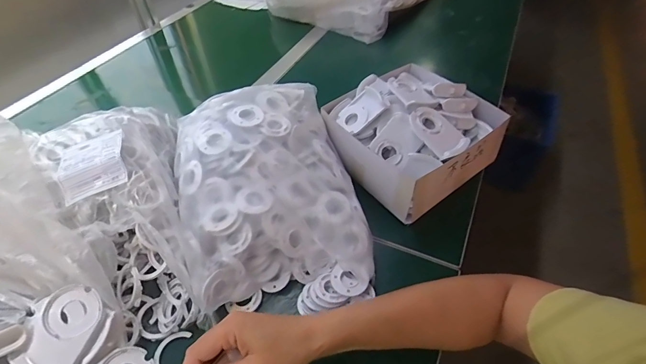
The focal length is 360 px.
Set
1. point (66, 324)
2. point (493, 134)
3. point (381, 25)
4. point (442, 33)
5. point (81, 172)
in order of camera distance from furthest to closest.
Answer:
point (442, 33), point (381, 25), point (493, 134), point (81, 172), point (66, 324)

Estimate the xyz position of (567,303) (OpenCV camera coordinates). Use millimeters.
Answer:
(210, 105, 308)

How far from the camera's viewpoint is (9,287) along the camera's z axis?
1.218 feet

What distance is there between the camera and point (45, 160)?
1.497 feet

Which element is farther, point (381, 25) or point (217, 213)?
point (381, 25)

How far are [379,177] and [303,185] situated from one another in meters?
0.111

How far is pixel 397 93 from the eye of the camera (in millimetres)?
532

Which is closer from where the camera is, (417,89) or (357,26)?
(417,89)

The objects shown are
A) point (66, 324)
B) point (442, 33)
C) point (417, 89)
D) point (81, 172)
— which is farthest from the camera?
point (442, 33)

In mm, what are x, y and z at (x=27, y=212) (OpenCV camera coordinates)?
(-321, 33, 391)

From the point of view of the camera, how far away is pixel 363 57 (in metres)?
0.893

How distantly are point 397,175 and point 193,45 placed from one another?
2.369 meters

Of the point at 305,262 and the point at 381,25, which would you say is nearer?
the point at 305,262

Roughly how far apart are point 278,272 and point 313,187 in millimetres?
115

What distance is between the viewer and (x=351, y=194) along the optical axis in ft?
1.576

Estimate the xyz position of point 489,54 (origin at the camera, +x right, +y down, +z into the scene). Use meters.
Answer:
(0.382, -0.292, 0.826)

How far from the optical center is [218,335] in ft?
1.033

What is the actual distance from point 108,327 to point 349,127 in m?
0.387

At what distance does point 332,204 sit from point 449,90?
250 mm

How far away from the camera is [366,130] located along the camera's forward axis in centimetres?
53.0

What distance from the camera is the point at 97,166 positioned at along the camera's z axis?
42.1 centimetres

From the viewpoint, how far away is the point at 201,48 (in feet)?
8.049

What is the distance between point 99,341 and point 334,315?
244mm
